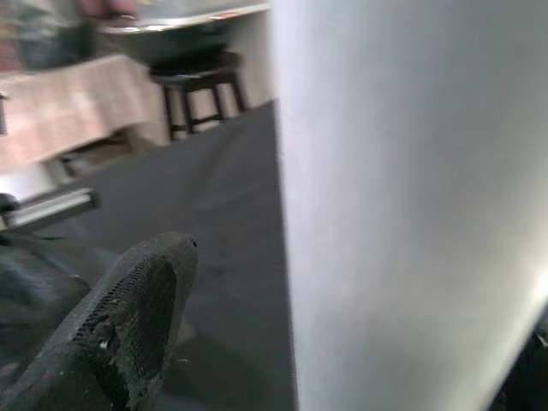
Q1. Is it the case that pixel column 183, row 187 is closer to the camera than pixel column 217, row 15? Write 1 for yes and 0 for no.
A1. 1

